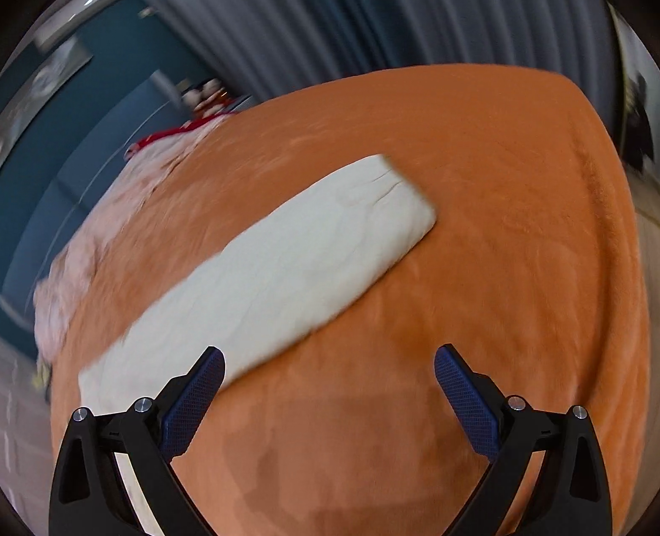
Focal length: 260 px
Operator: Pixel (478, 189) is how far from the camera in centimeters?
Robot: The scene depth at pixel (478, 189) is 18.8 centimetres.
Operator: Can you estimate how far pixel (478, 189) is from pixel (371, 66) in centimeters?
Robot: Measured point to point, pixel (371, 66) and pixel (478, 189) are 104.9 centimetres apart.
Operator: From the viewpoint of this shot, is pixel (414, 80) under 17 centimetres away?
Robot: no
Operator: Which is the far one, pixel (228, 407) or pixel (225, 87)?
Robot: Given pixel (228, 407) and pixel (225, 87), the farther one from the lens is pixel (225, 87).
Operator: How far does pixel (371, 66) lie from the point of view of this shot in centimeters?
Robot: In this image, the depth of pixel (371, 66) is roughly 86.4 centimetres.
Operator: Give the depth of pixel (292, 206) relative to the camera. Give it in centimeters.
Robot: In this image, the depth of pixel (292, 206) is roughly 25.5 centimetres.
